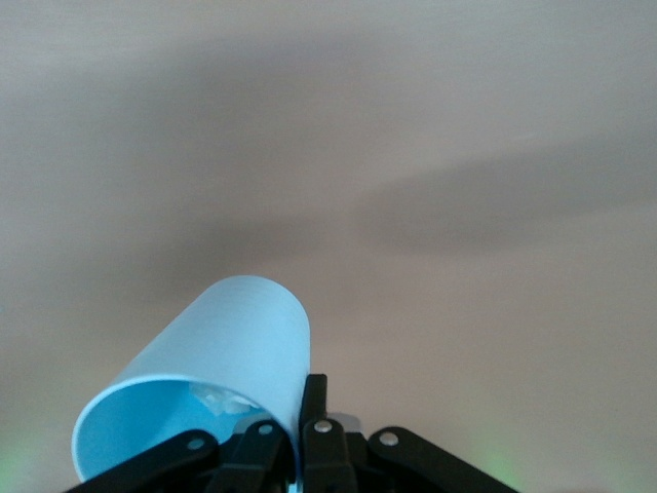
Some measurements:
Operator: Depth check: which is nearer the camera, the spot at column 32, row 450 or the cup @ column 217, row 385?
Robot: cup @ column 217, row 385
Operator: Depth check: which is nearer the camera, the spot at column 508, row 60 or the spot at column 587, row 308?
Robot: spot at column 508, row 60
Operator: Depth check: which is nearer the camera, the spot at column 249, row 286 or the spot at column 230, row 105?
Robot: spot at column 249, row 286
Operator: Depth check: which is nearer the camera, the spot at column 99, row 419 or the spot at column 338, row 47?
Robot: spot at column 99, row 419
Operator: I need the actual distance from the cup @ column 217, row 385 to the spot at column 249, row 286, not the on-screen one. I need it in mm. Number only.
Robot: 65
